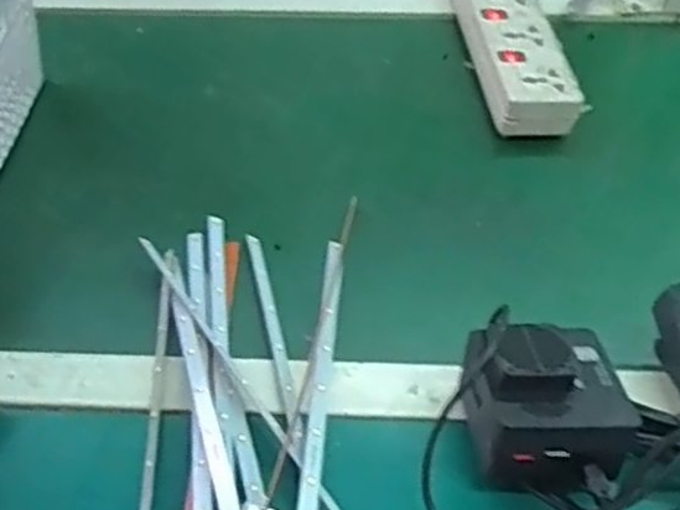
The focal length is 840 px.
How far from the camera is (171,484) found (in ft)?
1.448

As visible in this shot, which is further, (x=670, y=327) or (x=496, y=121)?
(x=496, y=121)

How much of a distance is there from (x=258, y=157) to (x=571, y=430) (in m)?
0.360

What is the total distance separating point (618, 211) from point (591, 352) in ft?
0.614

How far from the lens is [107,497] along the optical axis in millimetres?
432

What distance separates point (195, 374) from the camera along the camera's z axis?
1.575 ft

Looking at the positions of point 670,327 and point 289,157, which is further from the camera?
point 289,157

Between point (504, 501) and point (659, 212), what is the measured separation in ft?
0.897

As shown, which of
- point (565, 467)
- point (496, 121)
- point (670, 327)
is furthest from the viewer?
point (496, 121)

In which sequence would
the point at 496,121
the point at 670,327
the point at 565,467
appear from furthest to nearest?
the point at 496,121
the point at 670,327
the point at 565,467

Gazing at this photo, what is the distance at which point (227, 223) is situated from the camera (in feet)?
1.968

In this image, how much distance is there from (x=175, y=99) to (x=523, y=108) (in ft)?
0.933

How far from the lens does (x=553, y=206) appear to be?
635 millimetres

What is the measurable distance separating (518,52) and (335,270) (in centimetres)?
26.1

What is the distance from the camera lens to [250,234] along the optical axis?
1.948 feet

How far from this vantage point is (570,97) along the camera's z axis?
0.679m

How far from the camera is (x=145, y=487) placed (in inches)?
17.13

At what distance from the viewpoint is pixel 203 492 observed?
1.363 ft

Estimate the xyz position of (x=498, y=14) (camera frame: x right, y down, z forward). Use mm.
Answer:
(129, -202, 754)

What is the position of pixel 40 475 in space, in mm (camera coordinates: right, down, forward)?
(-167, 123, 444)

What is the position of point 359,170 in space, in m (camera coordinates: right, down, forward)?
(0.013, -0.067, 0.693)

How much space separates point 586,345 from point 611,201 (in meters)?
0.187
